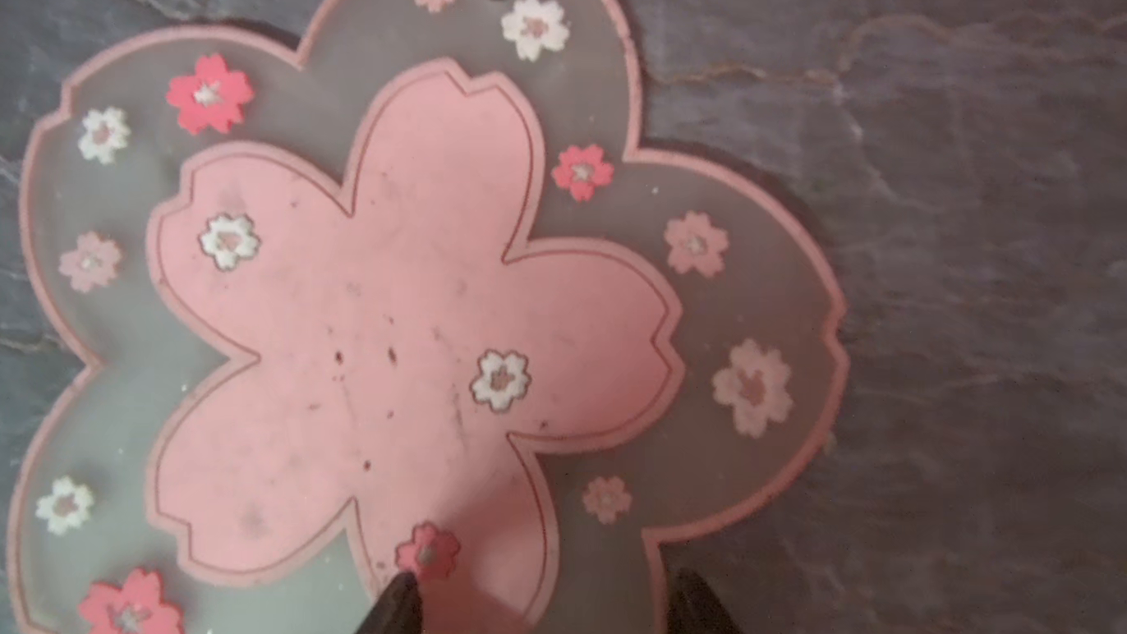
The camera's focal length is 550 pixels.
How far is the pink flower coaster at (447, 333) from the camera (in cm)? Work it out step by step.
True size ≈ 14.7 cm
Edge pixels: (66, 342), (843, 371)
Size in pixels = sqrt((843 - 66)^2 + (371 - 342)^2) = 778 px
Depth = focal length * true size / size in pixels = 550 * 14.7 / 778 = 10.4 cm
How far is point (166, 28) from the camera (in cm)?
11.0
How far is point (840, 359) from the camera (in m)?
0.102
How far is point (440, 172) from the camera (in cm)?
10.4
